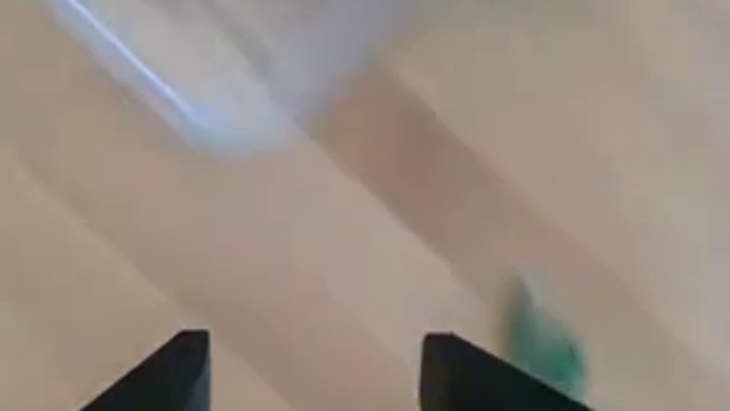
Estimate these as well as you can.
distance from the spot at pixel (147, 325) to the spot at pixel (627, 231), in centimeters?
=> around 22.6 cm
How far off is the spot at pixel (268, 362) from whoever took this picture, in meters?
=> around 0.347 m
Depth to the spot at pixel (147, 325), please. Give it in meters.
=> around 0.336 m
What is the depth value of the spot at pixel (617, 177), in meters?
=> around 0.398 m
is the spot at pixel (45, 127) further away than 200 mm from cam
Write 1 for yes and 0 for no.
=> 1
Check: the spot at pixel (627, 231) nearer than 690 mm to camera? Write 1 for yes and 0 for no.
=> 1
